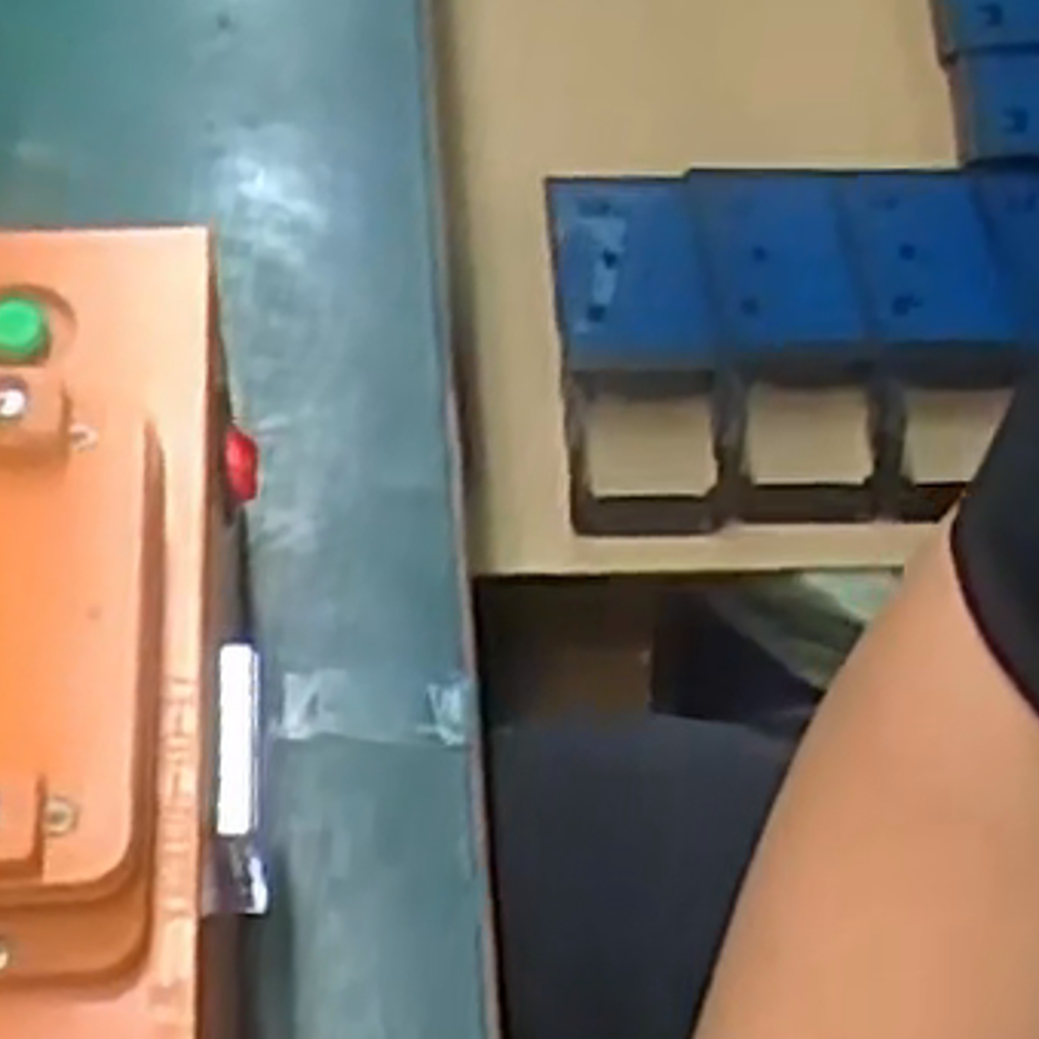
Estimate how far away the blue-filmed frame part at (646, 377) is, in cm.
96.2
